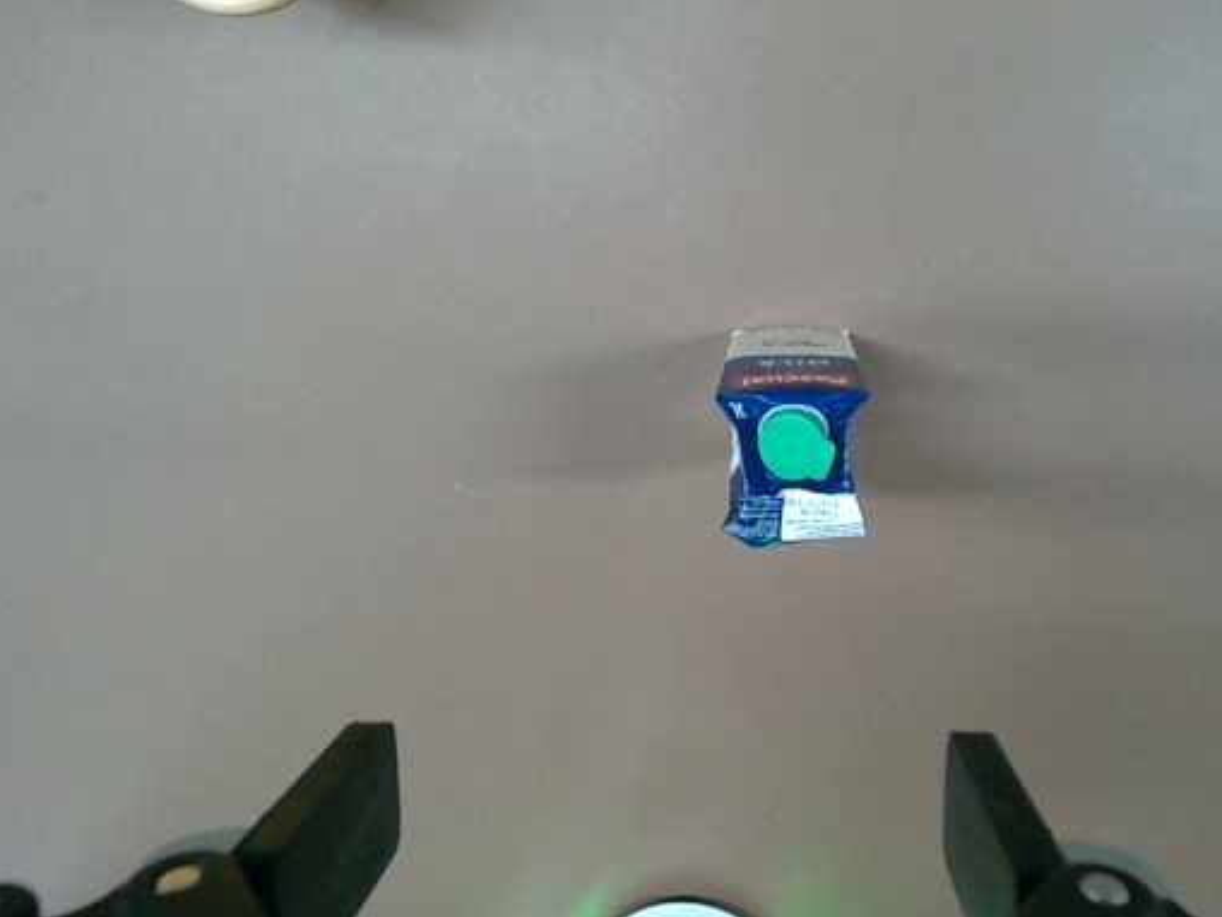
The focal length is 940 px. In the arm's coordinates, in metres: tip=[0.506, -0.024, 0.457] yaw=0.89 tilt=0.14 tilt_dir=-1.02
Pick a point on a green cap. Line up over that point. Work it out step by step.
Green cap: pixel (797, 444)
Spot straight below the gripper: (736, 439)
Offset right in the image ~ 0.028 m
Offset up in the image ~ 0.000 m
Image right, in the arm's axes = (cos(yaw), sin(yaw)) = (cos(0.89), sin(0.89)) = (0.629, 0.777)
Image up, in the arm's axes = (-sin(yaw), cos(yaw)) = (-0.777, 0.629)
Move = offset right * image right + offset up * image up = 0.028 * (0.629, 0.777) + 0.000 * (-0.777, 0.629) = (0.018, 0.022) m
Target = tip + move = (0.506, -0.024) + (0.018, 0.022) = (0.524, -0.002) m
Distance to move = sqrt(0.018**2 + 0.022**2) = 0.028 m
Lined up before the move (within 0.02 m)? 0.028 >= 0.02, so no
